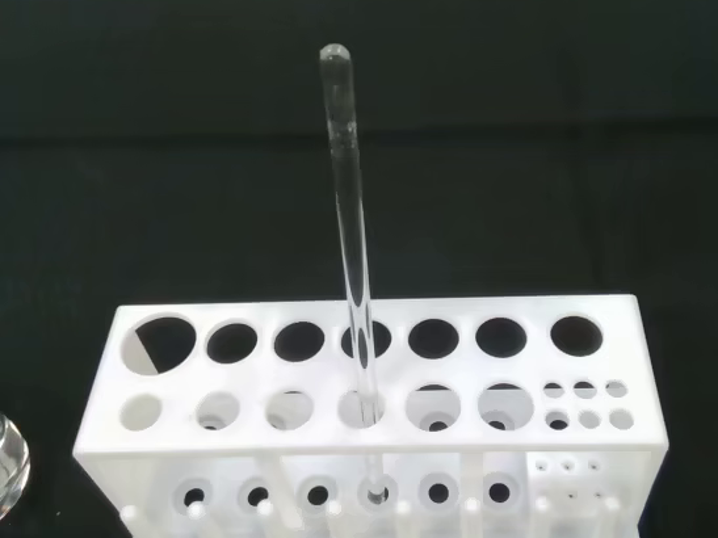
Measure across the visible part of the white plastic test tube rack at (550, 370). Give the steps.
Actual size ≈ 22.6 cm
Opposite edges: (82, 420), (663, 420)
Size in pixels = 663 - 82 = 581 px
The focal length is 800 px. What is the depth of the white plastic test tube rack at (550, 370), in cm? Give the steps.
Depth = focal length × actual size / size in pixels = 800 × 22.6 / 581 = 31.1 cm
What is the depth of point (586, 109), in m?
0.56
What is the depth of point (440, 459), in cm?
39.0
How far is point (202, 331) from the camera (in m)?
0.34
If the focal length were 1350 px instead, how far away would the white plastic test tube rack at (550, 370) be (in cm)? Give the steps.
Depth = focal length × actual size / size in pixels = 1350 × 22.6 / 581 = 52.5 cm
